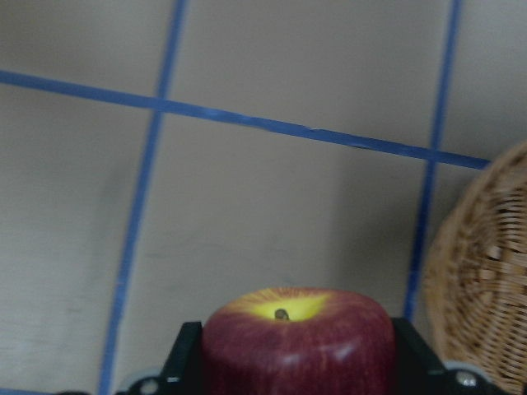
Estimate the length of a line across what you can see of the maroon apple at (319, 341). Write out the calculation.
Actual size ≈ 7.2 cm
Endpoints: (202, 341), (394, 341)
Size in pixels = 394 − 202 = 192 px
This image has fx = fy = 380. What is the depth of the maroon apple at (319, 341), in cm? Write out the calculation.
Depth = focal length × actual size / size in pixels = 380 × 7.2 / 192 = 14.2 cm
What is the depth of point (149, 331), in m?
0.30
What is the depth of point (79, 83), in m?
0.30
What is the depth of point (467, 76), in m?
0.34
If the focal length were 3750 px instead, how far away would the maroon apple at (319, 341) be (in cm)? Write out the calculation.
Depth = focal length × actual size / size in pixels = 3750 × 7.2 / 192 = 140.6 cm
